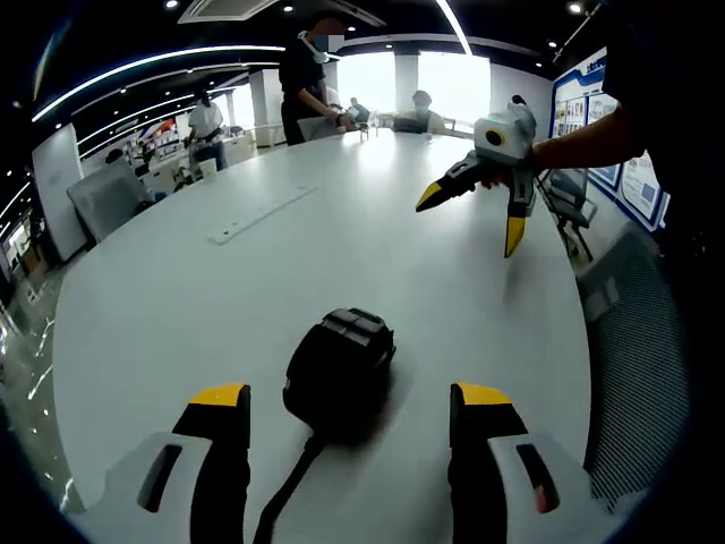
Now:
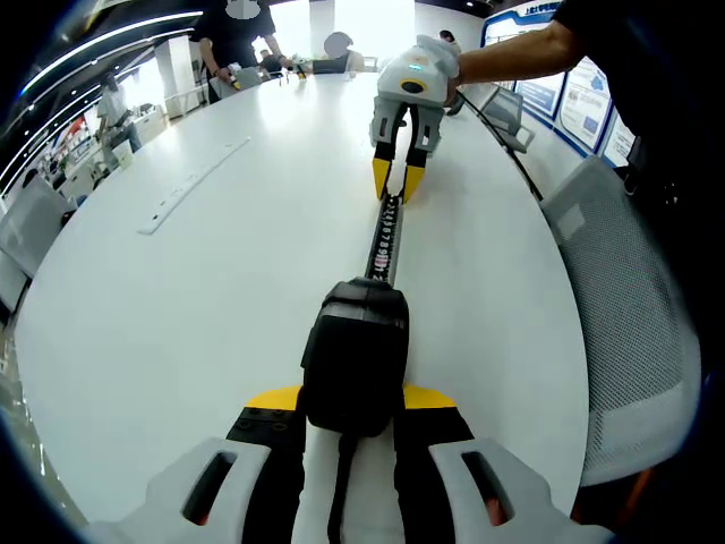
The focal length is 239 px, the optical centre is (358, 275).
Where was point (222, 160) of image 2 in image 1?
[298, 198]
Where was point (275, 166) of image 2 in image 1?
[343, 212]
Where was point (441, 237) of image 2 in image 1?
[475, 297]
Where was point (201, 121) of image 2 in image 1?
[285, 158]
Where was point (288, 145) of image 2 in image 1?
[358, 196]
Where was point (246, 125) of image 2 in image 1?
[325, 170]
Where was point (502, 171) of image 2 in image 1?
[553, 241]
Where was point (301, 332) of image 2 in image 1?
hidden
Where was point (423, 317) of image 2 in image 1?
[438, 364]
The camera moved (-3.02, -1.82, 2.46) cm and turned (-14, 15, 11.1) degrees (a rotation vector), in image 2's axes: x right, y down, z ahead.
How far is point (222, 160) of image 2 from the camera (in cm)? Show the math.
In image 1: (298, 198)
Lens distortion: too large to triangulate
Estimated depth ~ 37.3 cm
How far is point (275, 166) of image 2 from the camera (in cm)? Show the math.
In image 1: (343, 212)
Lens distortion: too large to triangulate
Estimated depth ~ 34.7 cm
